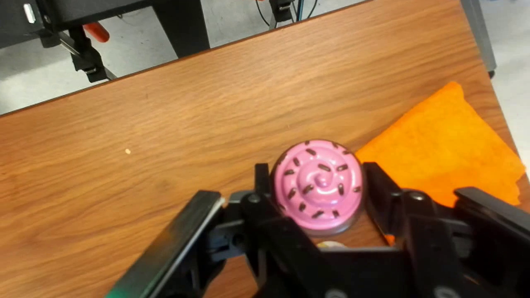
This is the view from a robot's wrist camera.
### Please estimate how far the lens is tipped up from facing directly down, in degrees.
7 degrees.

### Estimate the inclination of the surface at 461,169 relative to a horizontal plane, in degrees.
2 degrees.

